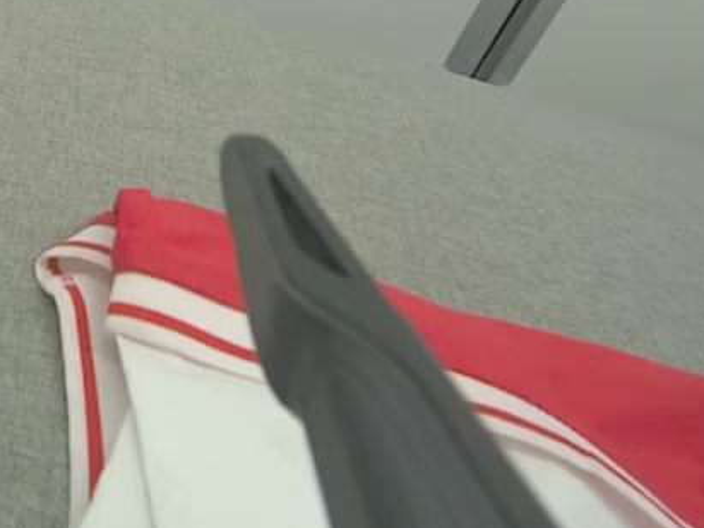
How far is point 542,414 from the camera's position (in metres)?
0.254

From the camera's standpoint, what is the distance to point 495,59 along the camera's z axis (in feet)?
2.724

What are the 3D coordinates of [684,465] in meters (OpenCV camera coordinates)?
(0.085, 0.051, 0.271)

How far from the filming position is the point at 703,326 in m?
0.361

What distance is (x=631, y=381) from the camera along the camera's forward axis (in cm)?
28.1

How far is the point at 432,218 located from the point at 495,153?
8.2 centimetres

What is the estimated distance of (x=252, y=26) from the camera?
0.422m

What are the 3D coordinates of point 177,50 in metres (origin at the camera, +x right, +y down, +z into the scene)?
(-0.075, -0.096, 0.371)

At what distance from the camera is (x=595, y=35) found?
32.20 inches

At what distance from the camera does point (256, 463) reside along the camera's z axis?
208mm

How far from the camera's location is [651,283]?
14.56 inches

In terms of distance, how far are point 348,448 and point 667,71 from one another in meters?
0.843

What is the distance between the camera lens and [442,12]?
2.573 ft

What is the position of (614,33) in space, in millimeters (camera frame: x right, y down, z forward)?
(229, -209, 819)
